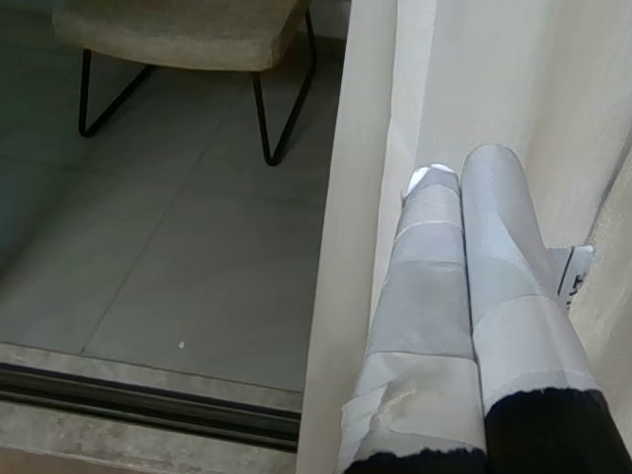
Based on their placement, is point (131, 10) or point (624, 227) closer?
point (624, 227)

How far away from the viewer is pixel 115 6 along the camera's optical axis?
64.99 inches

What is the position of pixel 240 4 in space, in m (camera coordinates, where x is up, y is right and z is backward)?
(0.630, -0.199, -1.682)

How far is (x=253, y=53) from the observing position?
1.533 meters

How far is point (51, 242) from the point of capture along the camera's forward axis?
64.12 inches

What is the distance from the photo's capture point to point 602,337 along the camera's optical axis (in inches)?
15.62

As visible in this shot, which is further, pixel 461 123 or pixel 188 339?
pixel 188 339

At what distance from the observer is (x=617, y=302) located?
372mm

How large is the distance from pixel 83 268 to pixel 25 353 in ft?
0.765

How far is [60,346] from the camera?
143.2 cm

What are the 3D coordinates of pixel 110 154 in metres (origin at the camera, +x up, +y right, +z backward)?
(0.233, -0.573, -1.830)

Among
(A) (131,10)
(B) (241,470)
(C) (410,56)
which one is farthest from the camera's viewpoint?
(A) (131,10)

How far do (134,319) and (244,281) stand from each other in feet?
0.848

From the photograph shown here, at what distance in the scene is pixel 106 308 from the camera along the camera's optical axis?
4.877ft

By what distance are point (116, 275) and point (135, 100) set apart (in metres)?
0.695

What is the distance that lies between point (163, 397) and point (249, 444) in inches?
8.07

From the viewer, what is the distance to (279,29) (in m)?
1.565

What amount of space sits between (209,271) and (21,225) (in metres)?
0.517

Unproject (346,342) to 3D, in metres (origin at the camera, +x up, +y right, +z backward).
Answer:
(-0.097, 0.030, -0.560)

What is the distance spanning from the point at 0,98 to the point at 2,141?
8.32 inches

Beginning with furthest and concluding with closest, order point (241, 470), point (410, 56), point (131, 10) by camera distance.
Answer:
point (131, 10), point (241, 470), point (410, 56)

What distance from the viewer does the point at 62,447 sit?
123.8 cm
